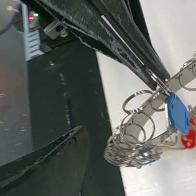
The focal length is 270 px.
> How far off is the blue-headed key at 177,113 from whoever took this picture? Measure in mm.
170mm
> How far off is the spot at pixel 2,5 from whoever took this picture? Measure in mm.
574mm
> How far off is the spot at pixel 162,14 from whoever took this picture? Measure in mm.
409mm
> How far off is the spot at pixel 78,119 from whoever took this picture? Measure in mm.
412mm
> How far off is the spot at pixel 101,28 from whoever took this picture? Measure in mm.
151mm
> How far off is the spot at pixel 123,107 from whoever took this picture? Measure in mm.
375mm
